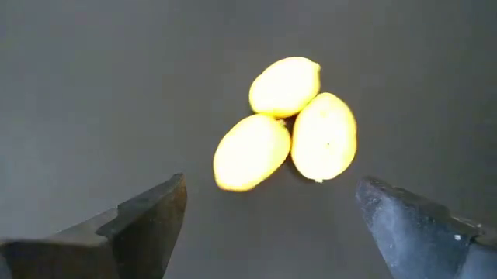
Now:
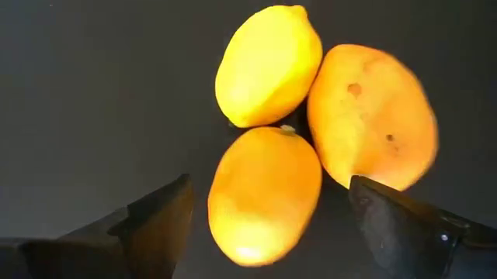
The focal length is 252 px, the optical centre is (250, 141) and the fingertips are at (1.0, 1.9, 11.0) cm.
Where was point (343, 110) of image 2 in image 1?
[313, 124]
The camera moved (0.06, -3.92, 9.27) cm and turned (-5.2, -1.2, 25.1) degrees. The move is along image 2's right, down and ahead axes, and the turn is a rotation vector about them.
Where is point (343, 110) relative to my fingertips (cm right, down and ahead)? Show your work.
Same point in image 1: (313, 124)
Lens distortion: small
Corrected for the turn = (313, 124) rotated by (5.2, 1.2, -25.1) degrees = (301, 74)
Disparity in x = 301 - 343 = -42 px
Pixels from centre = 301 - 250 = 51 px
Depth = (focal length * move right - pixels from centre * move ahead) / disparity = (252 * 0.06 - 51 * 9.27) / (-42) = (15.12 - 472.77) / (-42) = -457.65 / (-42) = 10.9 cm
Right of the camera = (x - centre x) * depth / focal length = (343 - 250) * 10.9 / 252 = 4.0 cm
Down from the camera = (y - centre y) * depth / focal length = (110 - 141) * 10.9 / 252 = -1.3 cm
From the fingertips = (right, down, depth) - fingertips = (4.0, -1.3, 10.9) - (1.0, 1.9, 11.0) = (3.0, -3.2, -0.1) cm
Is that point where the fingertips would close? no
